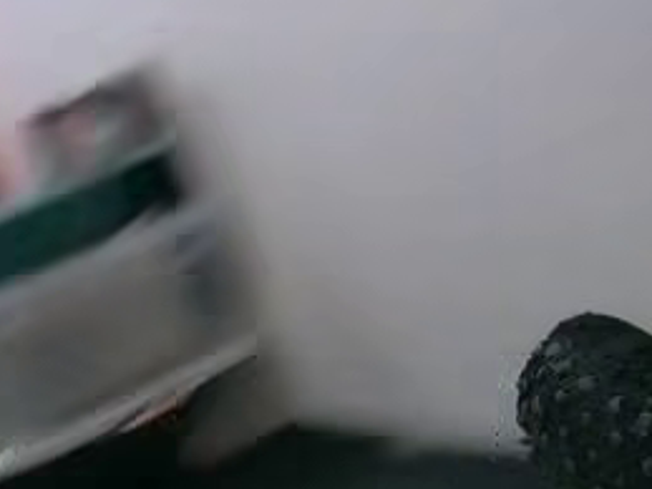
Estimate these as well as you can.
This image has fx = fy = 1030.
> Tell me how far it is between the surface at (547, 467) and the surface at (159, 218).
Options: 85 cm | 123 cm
85 cm
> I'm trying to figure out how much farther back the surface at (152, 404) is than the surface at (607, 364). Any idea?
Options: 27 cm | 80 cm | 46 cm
80 cm
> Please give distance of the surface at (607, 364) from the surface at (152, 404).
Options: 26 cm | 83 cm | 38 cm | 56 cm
83 cm
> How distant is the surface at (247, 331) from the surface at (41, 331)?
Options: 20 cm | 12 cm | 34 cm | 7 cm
20 cm
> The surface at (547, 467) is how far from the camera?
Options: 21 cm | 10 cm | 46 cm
10 cm
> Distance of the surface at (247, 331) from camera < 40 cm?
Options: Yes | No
No
